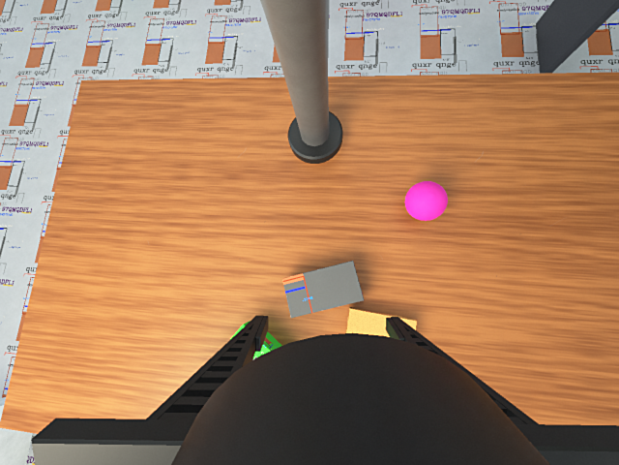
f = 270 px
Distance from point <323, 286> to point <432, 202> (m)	0.186
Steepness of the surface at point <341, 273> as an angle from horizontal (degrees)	0
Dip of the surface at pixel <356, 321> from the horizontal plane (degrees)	0
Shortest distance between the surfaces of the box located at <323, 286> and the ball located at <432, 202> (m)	0.108
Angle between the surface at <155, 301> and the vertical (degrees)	90
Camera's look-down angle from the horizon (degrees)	78
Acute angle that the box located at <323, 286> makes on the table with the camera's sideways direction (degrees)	14
